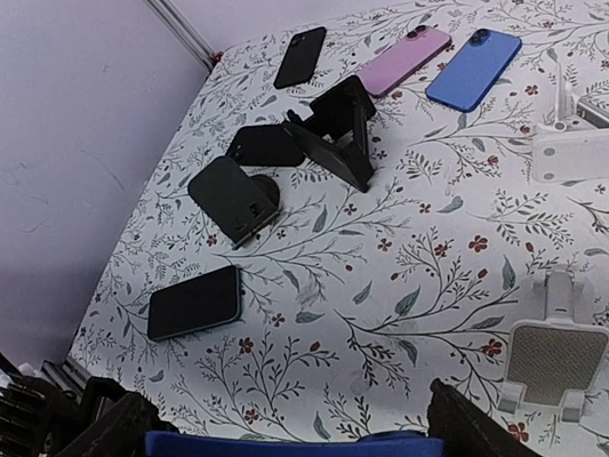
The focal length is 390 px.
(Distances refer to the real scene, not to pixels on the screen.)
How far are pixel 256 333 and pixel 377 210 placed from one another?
0.594 feet

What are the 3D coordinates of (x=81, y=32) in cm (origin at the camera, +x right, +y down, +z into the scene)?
(-41.4, -36.6, 58.0)

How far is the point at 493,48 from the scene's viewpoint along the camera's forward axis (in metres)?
0.419

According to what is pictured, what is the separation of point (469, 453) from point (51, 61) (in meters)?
0.758

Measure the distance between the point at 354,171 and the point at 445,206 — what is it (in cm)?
9.7

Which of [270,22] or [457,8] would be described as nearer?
[457,8]

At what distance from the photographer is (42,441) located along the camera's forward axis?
83 millimetres

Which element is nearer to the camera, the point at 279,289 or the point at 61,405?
the point at 61,405

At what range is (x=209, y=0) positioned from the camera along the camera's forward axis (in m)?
0.679

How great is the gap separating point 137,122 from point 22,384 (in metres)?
0.726

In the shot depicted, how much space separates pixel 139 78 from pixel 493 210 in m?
0.694

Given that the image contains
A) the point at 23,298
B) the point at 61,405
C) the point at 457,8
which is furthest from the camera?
the point at 23,298

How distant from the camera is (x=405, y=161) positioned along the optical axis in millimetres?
415

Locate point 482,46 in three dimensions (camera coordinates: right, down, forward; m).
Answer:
(0.233, -0.231, 0.428)

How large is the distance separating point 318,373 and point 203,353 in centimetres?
14.7

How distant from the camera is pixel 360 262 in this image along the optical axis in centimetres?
38.4

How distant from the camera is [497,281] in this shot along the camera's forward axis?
30.7cm

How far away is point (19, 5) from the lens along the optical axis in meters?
0.466

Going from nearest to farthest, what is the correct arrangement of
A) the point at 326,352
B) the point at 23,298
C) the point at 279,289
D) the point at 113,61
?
the point at 326,352, the point at 279,289, the point at 23,298, the point at 113,61

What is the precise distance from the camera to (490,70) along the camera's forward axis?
1.330 ft

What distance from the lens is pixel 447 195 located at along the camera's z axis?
0.370 metres

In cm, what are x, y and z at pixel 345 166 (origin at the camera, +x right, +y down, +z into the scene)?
(4.1, -6.1, 37.9)
